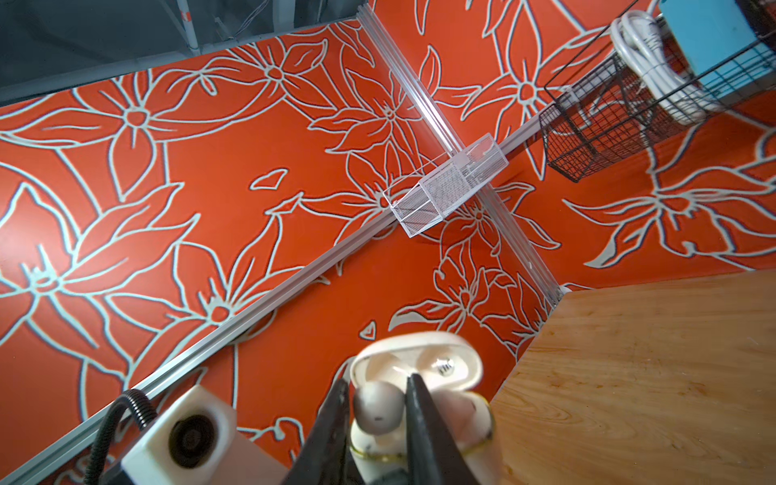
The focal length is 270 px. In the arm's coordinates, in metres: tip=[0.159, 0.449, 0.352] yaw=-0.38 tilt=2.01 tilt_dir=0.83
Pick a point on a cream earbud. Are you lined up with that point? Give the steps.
Cream earbud: pixel (378, 413)
Where the gripper would land, going straight down: (389, 410)
Gap right in the image ≈ -0.003 m
Gap up in the image ≈ -0.002 m
Image right, in the arm's axes = (cos(yaw), sin(yaw)) = (cos(-0.38), sin(-0.38)) = (0.929, -0.371)
Image up, in the arm's axes = (-sin(yaw), cos(yaw)) = (0.371, 0.929)
Move = gap right × image right + gap up × image up = -0.003 × (0.929, -0.371) + (-0.002) × (0.371, 0.929) = (-0.004, -0.001) m
Target = tip + move = (0.159, 0.449) + (-0.004, -0.001) = (0.155, 0.448) m
Length of the move = √((-0.004)² + (-0.001)²) = 0.004 m
Lined up (within 0.02 m)? 0.004 < 0.02, so yes
